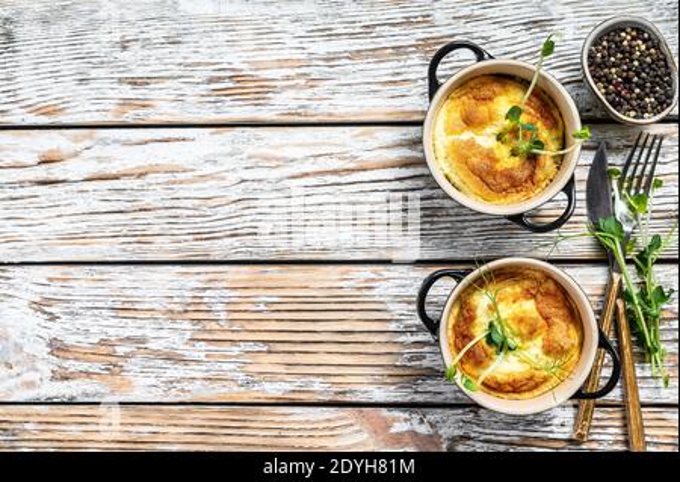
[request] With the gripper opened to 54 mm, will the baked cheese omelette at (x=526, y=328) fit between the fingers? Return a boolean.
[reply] false
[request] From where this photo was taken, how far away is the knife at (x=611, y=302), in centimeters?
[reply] 81.0 cm
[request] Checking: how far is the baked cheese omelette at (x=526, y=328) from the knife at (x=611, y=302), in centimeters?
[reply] 7.3 cm
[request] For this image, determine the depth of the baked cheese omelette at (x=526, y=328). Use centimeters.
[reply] 77.2 cm
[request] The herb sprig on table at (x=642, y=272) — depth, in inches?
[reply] 31.9 in
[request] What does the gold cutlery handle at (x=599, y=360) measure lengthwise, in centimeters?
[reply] 11.1 cm
